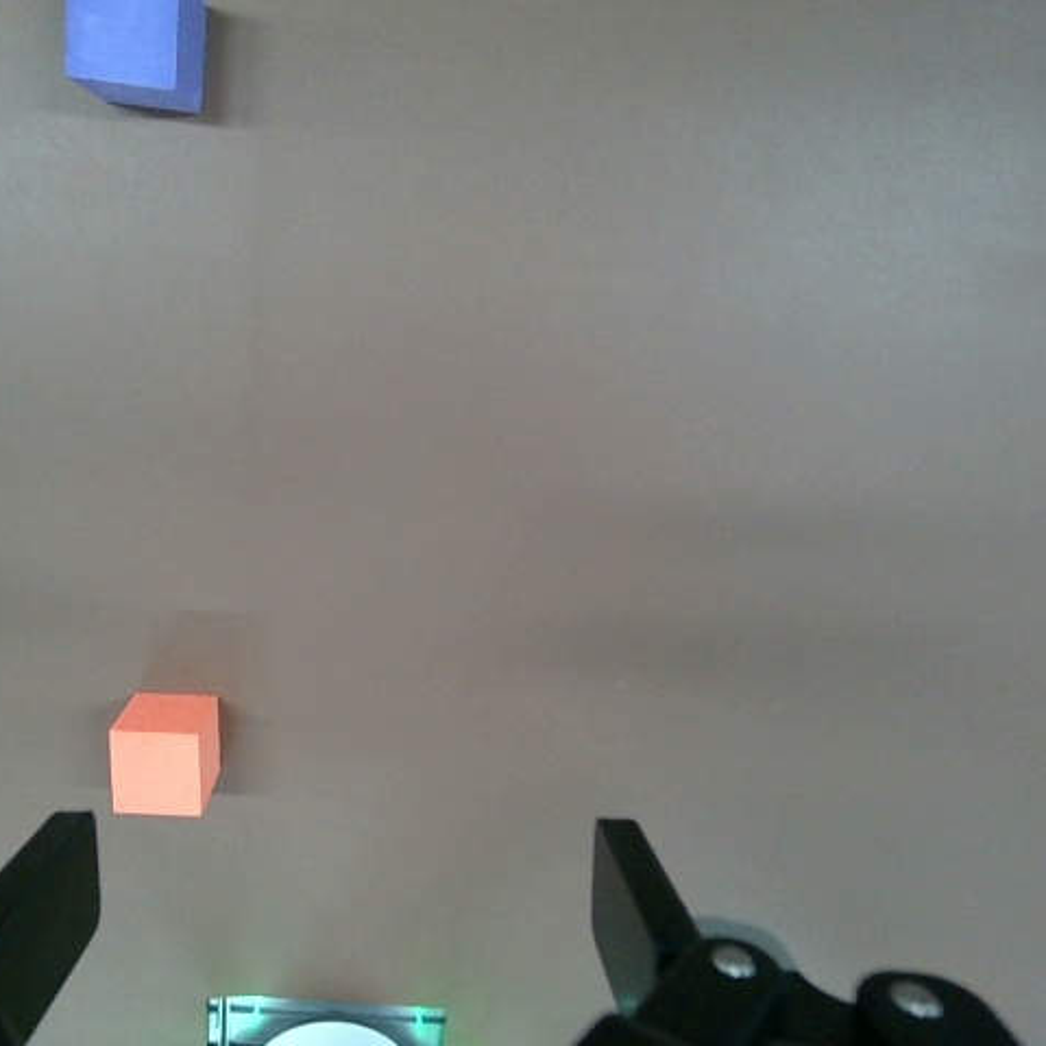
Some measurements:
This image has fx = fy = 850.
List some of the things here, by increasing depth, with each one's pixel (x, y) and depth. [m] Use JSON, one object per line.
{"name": "blue cube", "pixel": [140, 53], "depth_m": 0.450}
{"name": "orange cube", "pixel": [164, 748], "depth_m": 0.560}

